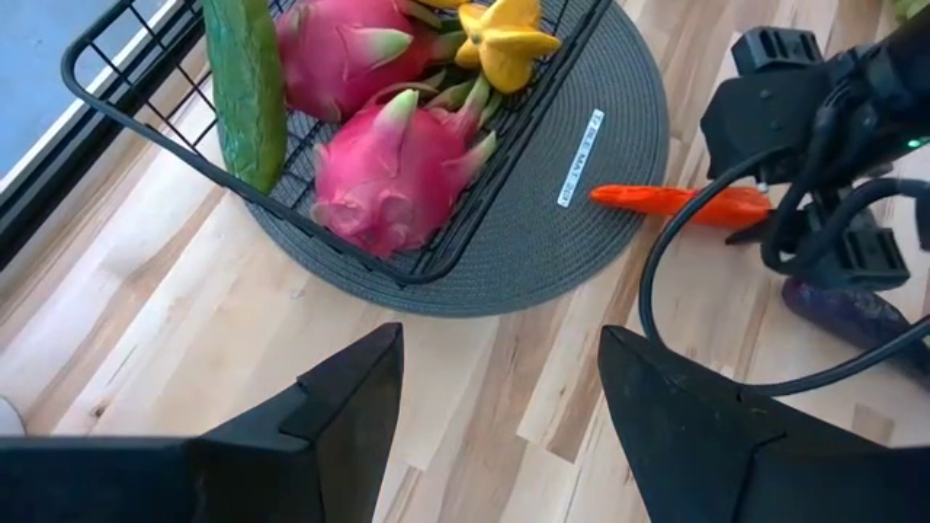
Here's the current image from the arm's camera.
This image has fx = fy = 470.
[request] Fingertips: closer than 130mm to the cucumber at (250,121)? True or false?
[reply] False
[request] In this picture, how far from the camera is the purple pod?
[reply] About 336mm
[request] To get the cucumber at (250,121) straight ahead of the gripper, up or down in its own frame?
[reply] Up
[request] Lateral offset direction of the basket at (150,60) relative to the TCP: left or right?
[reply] Left
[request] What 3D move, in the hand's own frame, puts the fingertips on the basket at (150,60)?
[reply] 258mm left; 82mm up; 297mm forward
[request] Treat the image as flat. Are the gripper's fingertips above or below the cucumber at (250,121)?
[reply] Below
